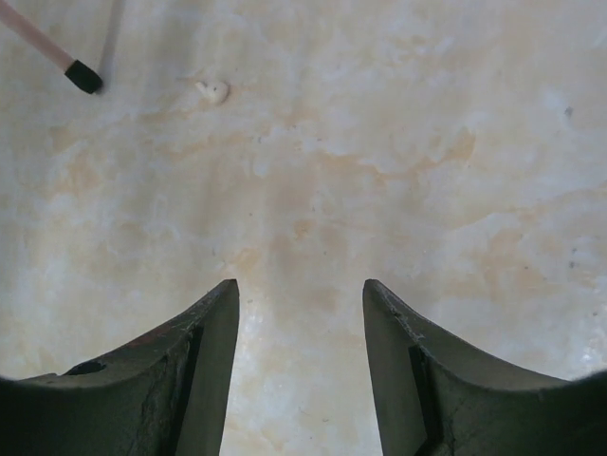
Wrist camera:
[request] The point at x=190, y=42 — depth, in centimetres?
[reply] About 33.3 centimetres from the camera.
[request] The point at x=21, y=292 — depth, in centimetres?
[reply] About 38.7 centimetres from the camera.
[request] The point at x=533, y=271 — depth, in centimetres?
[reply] About 22.0 centimetres from the camera.
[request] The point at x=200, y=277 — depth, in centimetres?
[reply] About 30.7 centimetres from the camera.
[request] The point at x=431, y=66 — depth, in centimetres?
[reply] About 25.3 centimetres from the camera.
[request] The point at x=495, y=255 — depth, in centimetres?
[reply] About 22.9 centimetres from the camera.
